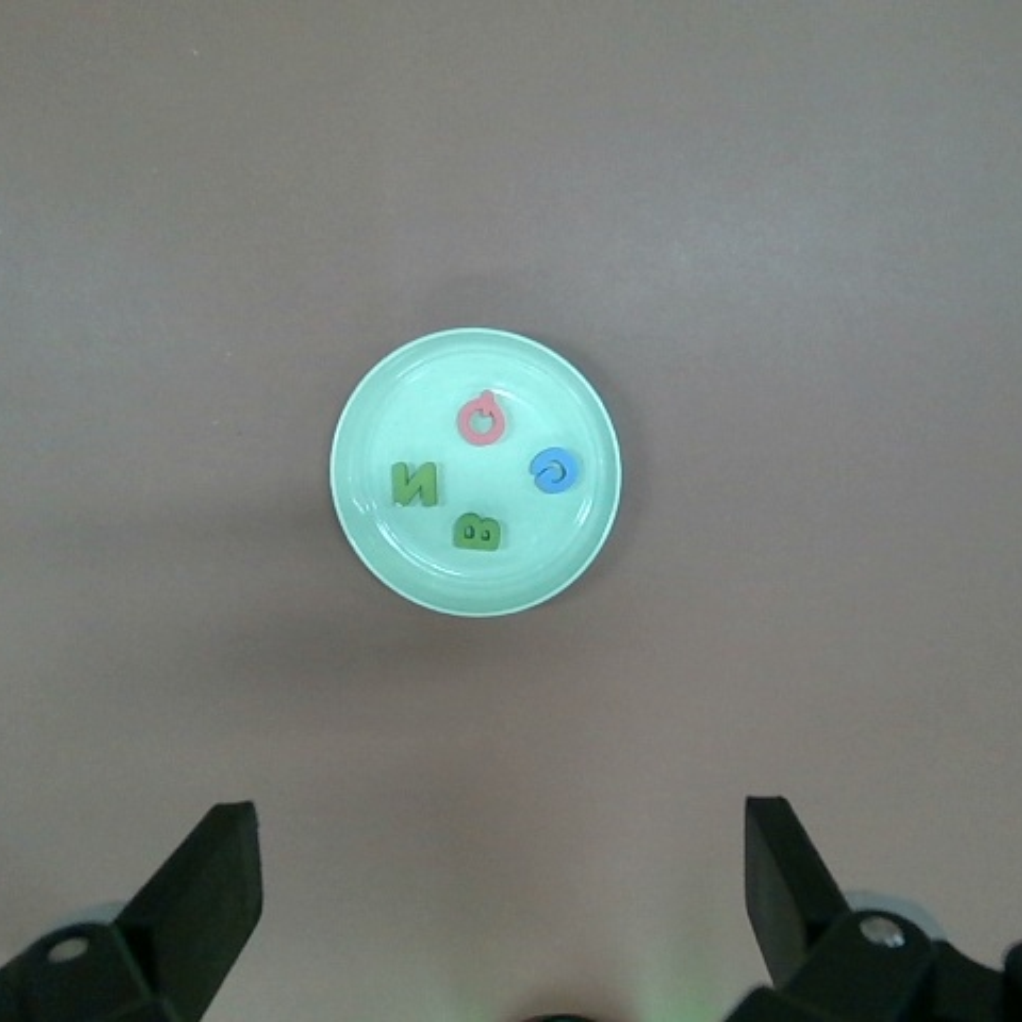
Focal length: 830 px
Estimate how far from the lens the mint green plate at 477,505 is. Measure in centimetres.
58.5 cm.
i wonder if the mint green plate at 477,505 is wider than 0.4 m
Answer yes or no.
No.
